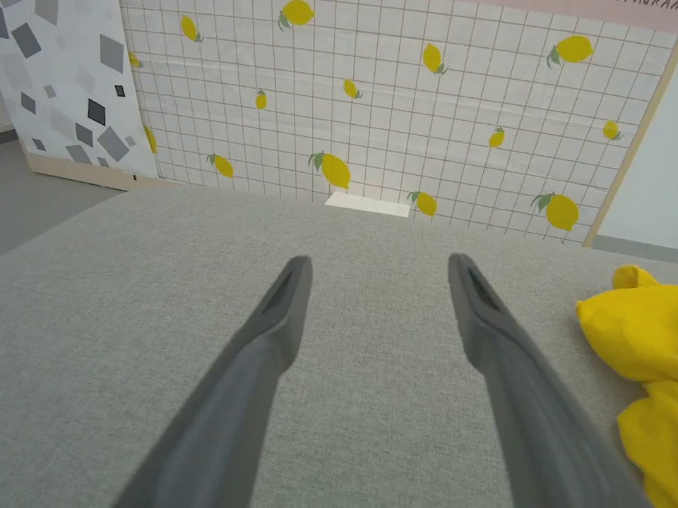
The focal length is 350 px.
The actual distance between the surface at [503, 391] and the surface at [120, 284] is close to 29.9 cm.
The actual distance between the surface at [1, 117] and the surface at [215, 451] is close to 203.5 cm.
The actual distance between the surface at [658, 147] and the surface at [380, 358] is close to 107.4 cm.
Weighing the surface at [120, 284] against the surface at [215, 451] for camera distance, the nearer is the surface at [215, 451].
